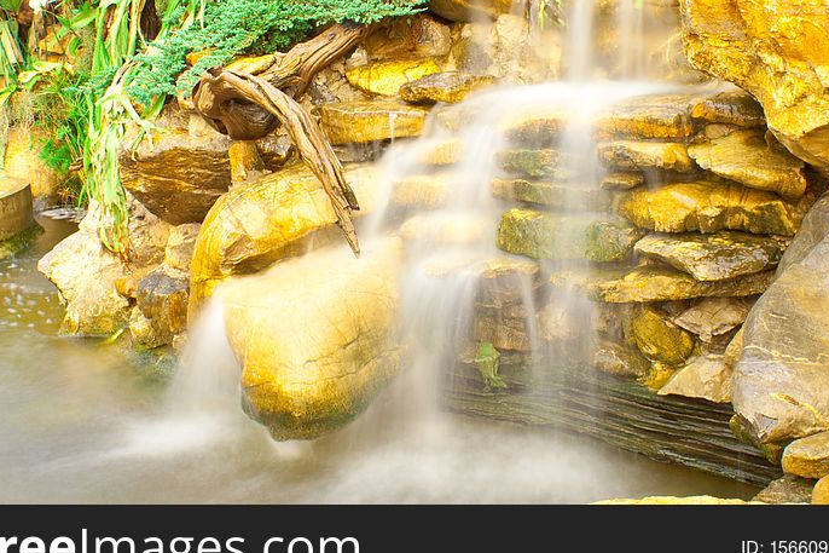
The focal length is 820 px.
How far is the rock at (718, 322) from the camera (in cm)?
376.2
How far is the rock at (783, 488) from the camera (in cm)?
295.7
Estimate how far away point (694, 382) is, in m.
3.688
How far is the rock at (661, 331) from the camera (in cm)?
385.0
